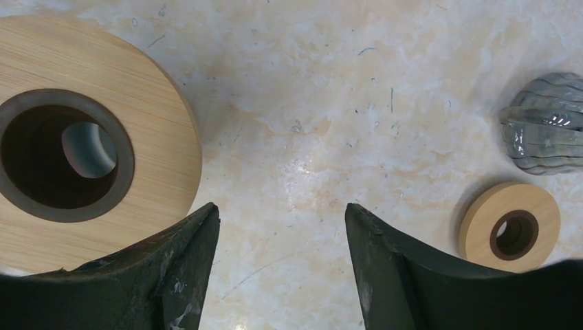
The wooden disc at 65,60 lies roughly 4.6 in from the fingertips.
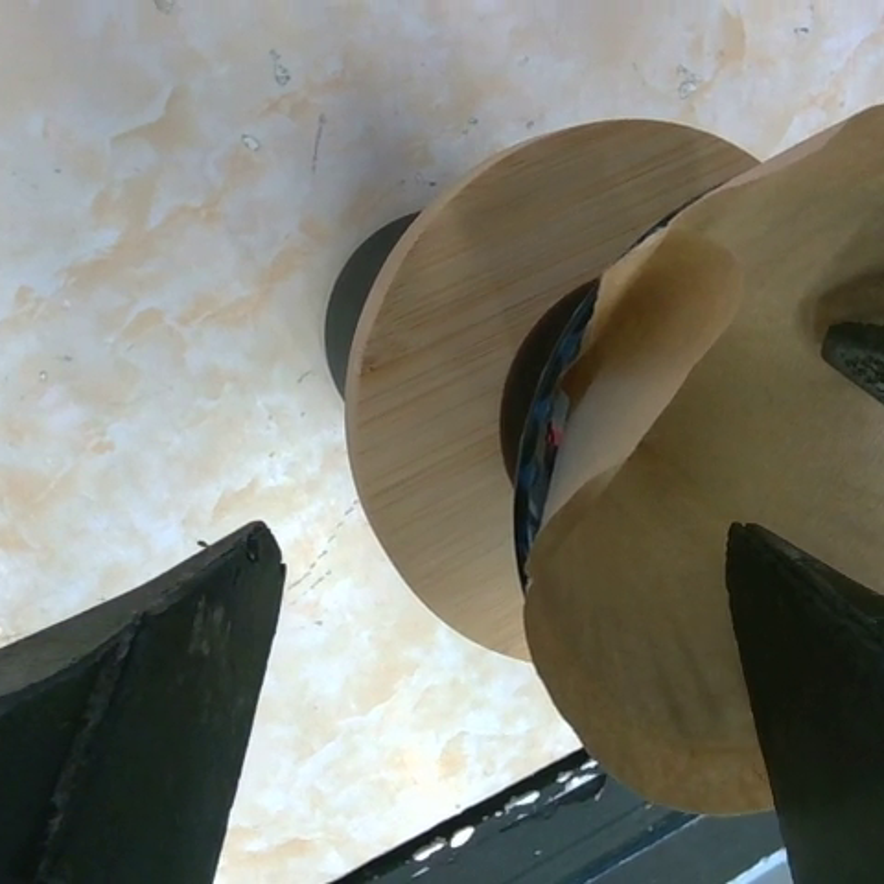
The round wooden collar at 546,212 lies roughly 2.5 in from the fingertips.
